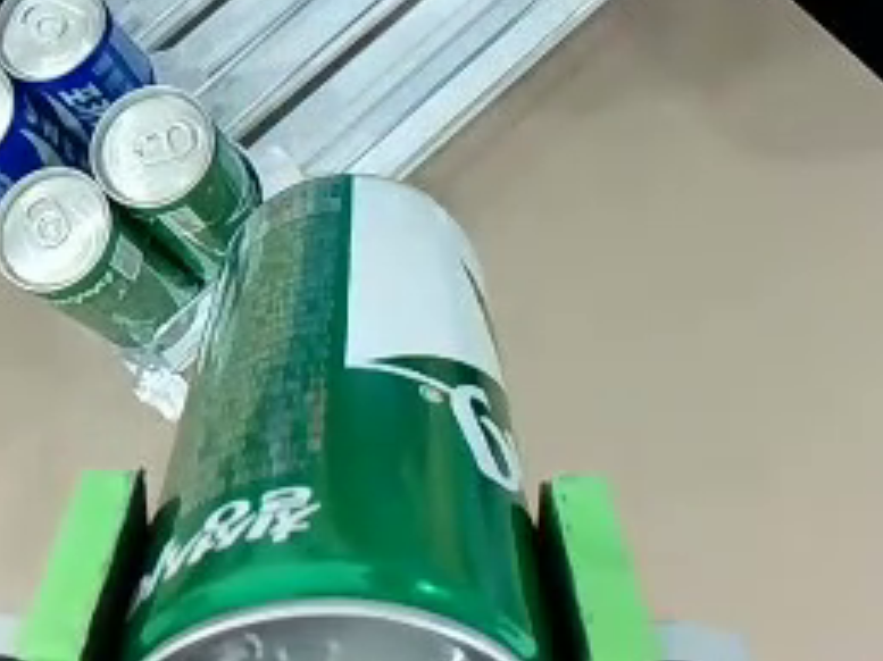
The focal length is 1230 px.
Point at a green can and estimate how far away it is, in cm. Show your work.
Pixel: (59, 236)
Endpoints: (48, 302), (127, 223)
Apparent size = √((127 - 48)² + (302 - 223)²) = 112 px
Actual size ≈ 4.5 cm
Distance = focal length × actual size / apparent size = 1230 × 4.5 / 112 = 49.4 cm
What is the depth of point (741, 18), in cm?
60.1
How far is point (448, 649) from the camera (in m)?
0.104
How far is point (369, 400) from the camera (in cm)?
13.4
